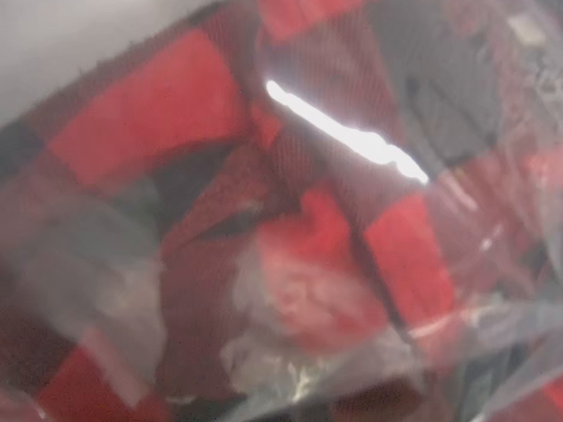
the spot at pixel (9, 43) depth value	9 centimetres
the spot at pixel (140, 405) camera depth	9 centimetres
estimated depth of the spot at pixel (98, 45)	10 centimetres
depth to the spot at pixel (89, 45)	10 centimetres
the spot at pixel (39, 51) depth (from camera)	9 centimetres
